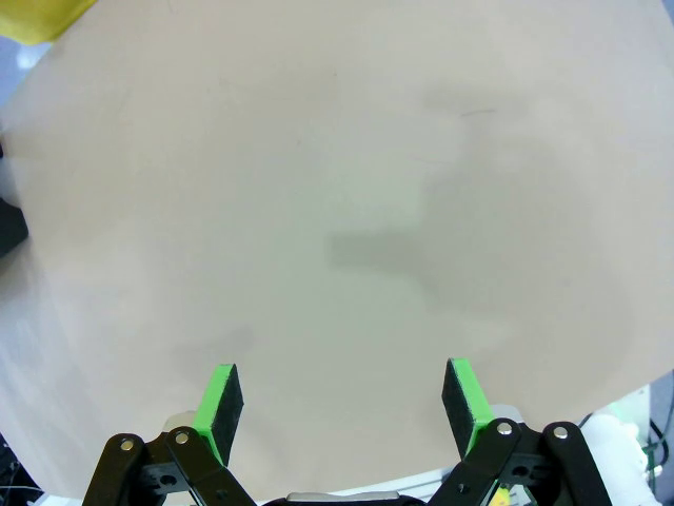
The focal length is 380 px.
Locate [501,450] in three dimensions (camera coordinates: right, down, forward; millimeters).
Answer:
(40, 46, 79)

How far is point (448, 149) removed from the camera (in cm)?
27.2

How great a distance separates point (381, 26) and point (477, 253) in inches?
7.59

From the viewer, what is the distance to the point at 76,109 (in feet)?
1.03

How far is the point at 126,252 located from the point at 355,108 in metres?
0.26

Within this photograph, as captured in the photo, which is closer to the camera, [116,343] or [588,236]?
[588,236]

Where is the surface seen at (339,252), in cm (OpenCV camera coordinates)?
(0.2, -0.6, 30.5)

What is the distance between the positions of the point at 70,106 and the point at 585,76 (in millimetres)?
491

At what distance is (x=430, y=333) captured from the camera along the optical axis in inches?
12.15

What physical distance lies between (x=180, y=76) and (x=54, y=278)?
282mm

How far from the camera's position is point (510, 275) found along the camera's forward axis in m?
0.29

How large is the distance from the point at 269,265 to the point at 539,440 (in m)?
0.26

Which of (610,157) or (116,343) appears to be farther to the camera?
(116,343)

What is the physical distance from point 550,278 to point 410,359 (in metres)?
0.14

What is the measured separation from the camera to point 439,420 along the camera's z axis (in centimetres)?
32.7

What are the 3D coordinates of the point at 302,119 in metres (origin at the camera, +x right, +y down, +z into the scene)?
(-0.027, -0.110, 0.284)

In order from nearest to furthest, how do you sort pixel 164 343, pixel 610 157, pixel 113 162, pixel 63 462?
1. pixel 610 157
2. pixel 113 162
3. pixel 164 343
4. pixel 63 462

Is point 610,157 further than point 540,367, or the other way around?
point 540,367

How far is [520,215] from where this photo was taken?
10.77 inches

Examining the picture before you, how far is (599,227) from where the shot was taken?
0.863ft

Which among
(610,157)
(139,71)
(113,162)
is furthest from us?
(113,162)

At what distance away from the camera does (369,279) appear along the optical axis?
0.31 meters

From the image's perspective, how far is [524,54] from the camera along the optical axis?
24.2 cm
